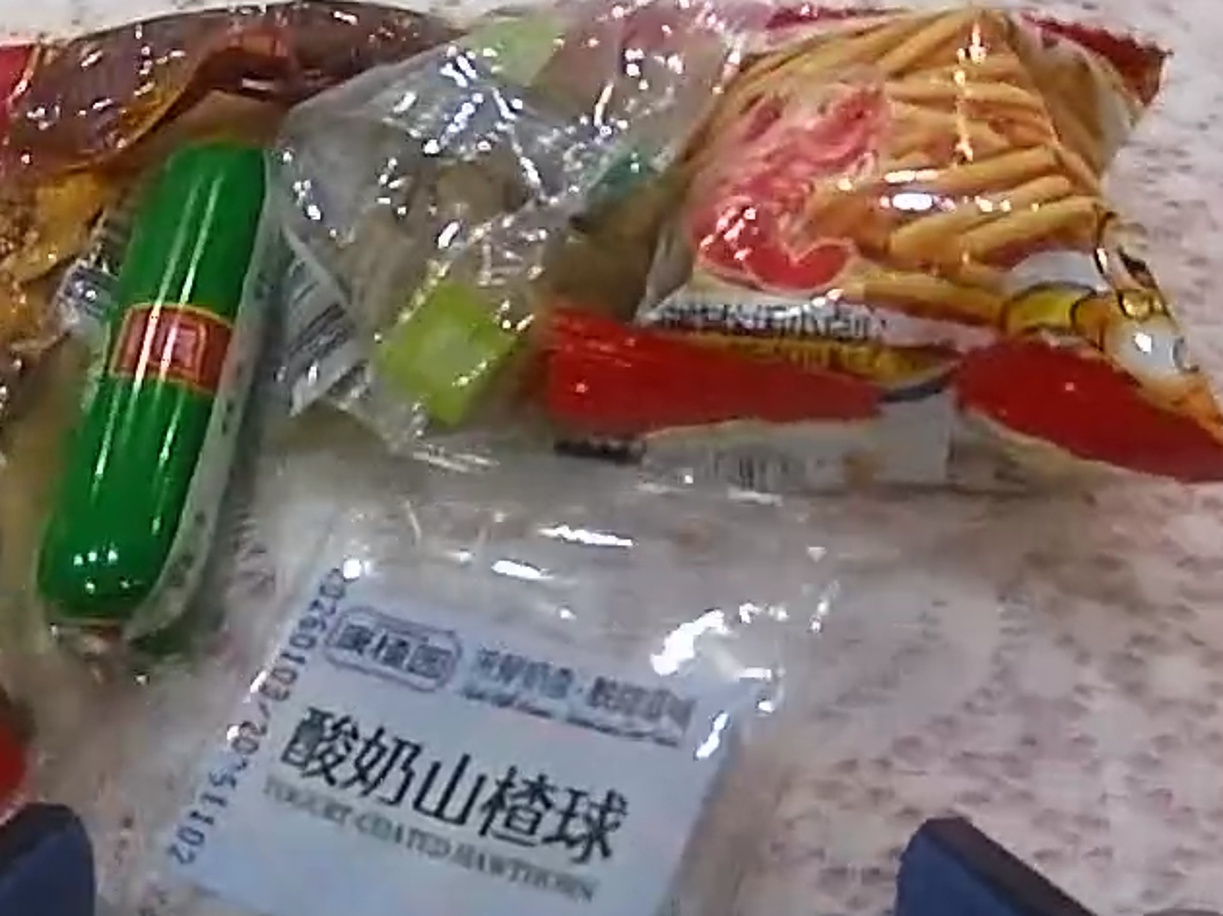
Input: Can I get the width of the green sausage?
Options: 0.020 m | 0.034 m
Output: 0.020 m
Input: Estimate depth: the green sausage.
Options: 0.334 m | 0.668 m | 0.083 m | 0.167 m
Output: 0.167 m
